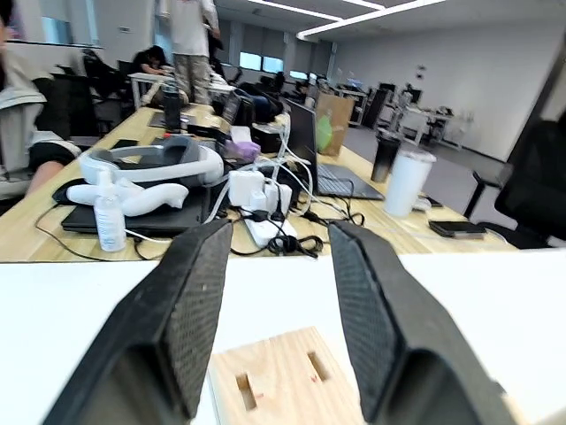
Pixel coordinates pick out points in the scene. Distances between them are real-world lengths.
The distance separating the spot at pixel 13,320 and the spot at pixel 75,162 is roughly 629 mm.
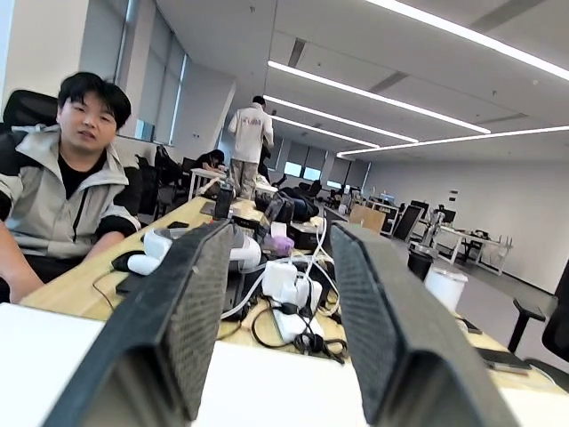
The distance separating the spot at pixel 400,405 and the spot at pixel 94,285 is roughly 647 mm.
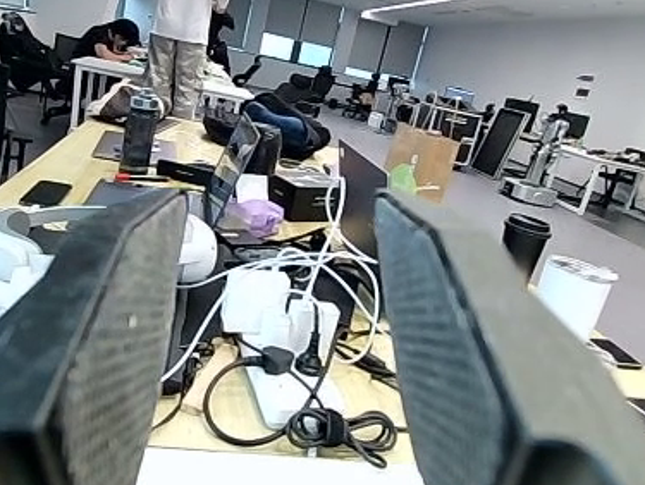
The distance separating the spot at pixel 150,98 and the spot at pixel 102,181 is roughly 253 mm.
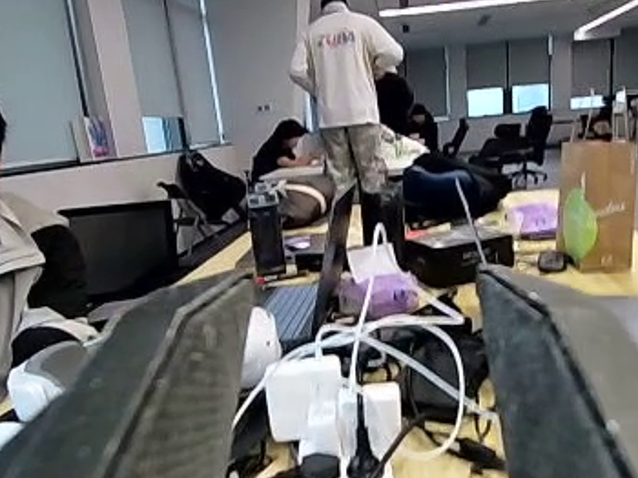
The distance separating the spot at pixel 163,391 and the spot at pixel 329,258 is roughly 891 mm.
